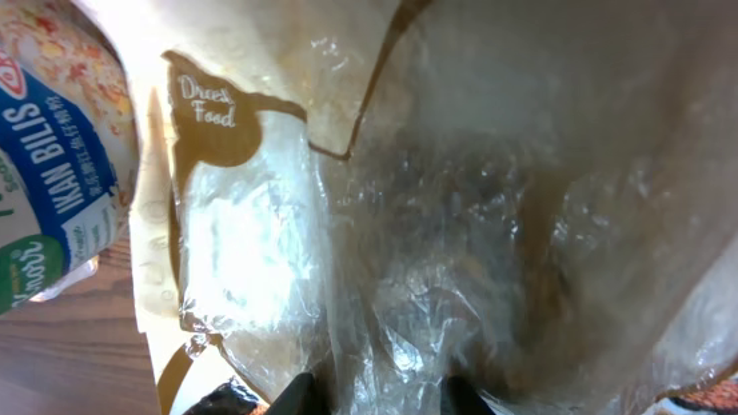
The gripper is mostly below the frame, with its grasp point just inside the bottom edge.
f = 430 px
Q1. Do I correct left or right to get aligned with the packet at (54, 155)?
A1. left

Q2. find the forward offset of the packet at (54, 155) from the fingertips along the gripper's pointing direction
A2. ~0.9 cm

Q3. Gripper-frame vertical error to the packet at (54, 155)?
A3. up by 5.1 cm

